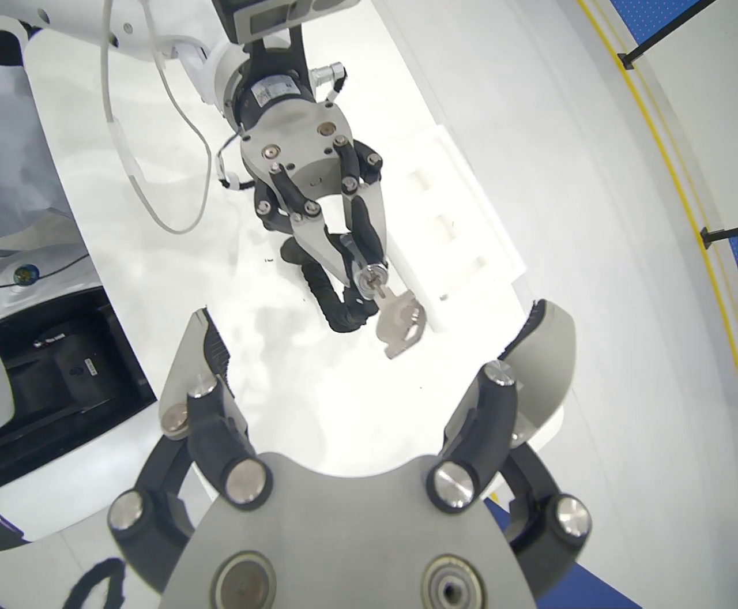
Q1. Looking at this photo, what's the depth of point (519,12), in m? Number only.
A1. 1.489

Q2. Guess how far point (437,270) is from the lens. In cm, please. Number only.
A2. 45.1

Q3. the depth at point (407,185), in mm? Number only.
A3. 450

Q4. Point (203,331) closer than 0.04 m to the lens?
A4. No

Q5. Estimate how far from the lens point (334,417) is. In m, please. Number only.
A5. 0.413

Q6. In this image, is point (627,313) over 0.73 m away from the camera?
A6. Yes

